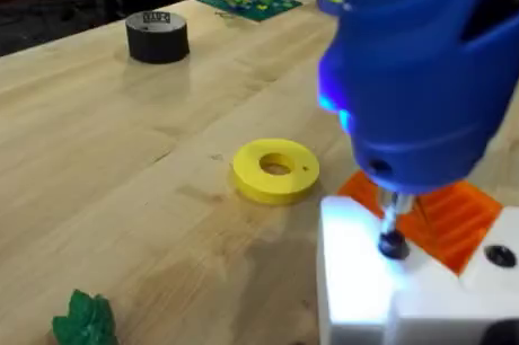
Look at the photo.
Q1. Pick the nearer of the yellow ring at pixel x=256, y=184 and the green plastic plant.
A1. The green plastic plant.

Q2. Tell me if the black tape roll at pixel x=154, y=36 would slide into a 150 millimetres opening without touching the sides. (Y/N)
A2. Y.

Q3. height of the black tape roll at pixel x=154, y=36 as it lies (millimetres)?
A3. 48 millimetres.

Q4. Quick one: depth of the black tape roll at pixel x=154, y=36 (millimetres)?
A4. 573 millimetres.

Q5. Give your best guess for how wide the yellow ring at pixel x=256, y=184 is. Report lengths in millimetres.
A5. 87 millimetres.

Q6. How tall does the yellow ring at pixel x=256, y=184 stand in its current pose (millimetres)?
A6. 17 millimetres.

